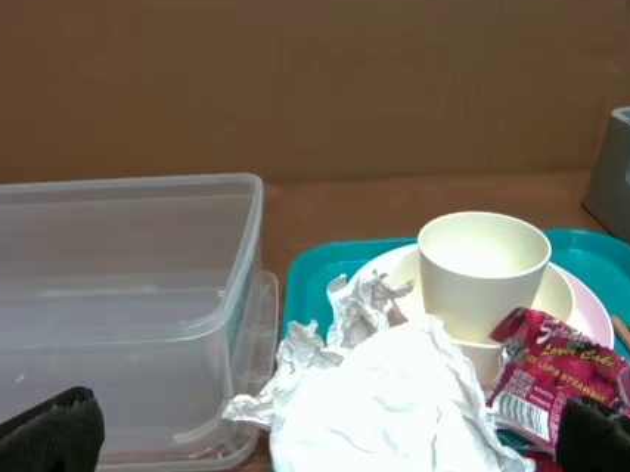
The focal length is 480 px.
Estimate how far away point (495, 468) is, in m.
0.231
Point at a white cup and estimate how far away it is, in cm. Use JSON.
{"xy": [483, 248], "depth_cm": 30.4}
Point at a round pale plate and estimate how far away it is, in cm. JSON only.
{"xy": [397, 263], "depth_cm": 40.1}
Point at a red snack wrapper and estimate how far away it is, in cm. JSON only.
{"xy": [558, 368], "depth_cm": 25.8}
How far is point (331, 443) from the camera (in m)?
0.252
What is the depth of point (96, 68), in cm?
55.0
